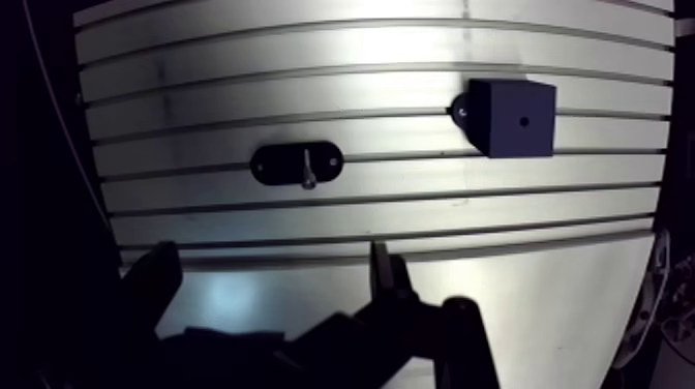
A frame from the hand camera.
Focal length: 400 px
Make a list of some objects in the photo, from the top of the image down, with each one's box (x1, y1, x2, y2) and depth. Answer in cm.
dark blue box: [465, 79, 556, 158]; 35.7 cm
black oval plate: [250, 141, 344, 185]; 43.1 cm
metal peg: [302, 149, 316, 189]; 40.0 cm

